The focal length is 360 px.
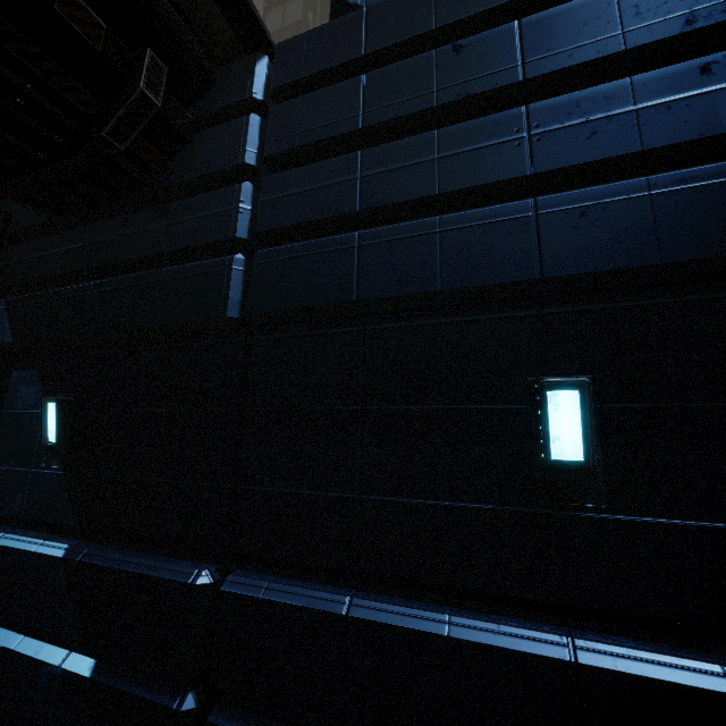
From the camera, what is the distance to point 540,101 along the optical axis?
3062mm

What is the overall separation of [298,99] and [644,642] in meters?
5.63

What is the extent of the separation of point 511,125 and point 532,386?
2.24 m

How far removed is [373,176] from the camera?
3500mm

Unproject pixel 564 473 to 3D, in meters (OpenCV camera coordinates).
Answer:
(1.44, 0.79, 2.60)

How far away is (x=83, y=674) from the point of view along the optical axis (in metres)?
3.43

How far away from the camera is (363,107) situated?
3.73m

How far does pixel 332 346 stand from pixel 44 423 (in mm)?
3996

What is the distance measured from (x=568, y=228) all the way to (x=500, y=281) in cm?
62

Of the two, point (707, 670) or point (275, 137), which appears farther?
point (275, 137)

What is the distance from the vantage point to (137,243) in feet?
14.9

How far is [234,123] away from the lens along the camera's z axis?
4.40 meters

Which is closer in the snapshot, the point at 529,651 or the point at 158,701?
the point at 529,651

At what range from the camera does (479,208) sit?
3.10m

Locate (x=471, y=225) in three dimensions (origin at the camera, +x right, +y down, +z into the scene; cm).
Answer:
(91, -115, 304)

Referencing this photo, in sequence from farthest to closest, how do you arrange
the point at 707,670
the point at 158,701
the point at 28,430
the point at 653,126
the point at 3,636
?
1. the point at 28,430
2. the point at 3,636
3. the point at 158,701
4. the point at 653,126
5. the point at 707,670

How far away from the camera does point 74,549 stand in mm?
3891

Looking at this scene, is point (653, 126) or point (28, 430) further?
point (28, 430)

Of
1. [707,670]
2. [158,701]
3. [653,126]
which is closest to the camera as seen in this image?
[707,670]

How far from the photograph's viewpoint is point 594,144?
2.82 metres

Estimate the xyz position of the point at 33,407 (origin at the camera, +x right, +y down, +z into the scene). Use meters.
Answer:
(-4.45, 0.61, 4.91)

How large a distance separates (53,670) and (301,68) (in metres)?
6.85

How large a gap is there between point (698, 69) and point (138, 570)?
6259 millimetres
